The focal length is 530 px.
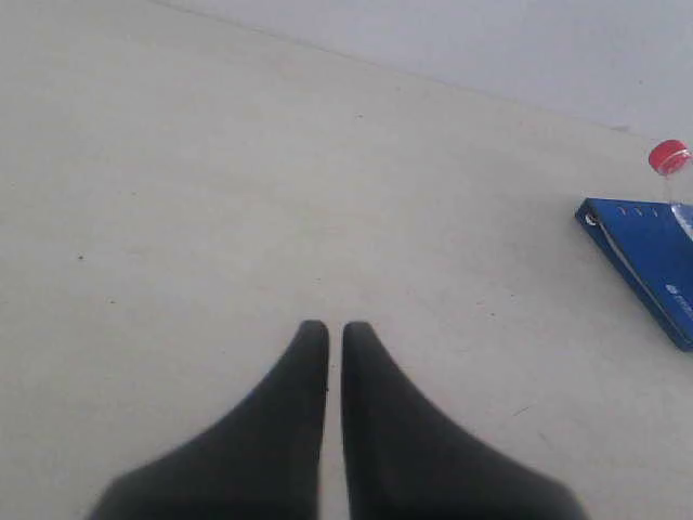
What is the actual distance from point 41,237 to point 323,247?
177 millimetres

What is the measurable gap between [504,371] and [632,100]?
0.487m

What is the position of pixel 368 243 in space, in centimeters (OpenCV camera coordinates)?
(1.8, 0.5, 39.9)

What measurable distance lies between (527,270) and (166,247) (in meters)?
0.272

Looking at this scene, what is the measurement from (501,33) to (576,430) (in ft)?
1.546

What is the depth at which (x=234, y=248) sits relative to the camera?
0.359m

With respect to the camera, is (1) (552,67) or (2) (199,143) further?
(1) (552,67)

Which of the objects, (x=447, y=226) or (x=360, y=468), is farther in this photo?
(x=447, y=226)

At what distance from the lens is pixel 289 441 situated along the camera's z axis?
2.66 inches

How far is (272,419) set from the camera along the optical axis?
2.93 inches

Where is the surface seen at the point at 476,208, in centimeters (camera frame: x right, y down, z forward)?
(11.7, -2.4, 47.2)

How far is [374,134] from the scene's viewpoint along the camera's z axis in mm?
527

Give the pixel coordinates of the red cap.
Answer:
[668, 157]

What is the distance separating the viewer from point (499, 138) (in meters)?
0.592

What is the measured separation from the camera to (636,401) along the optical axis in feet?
1.136

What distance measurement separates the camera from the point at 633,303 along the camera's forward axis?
1.394 ft

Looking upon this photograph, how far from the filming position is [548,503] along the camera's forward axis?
0.053 m

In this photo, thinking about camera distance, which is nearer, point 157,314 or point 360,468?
point 360,468
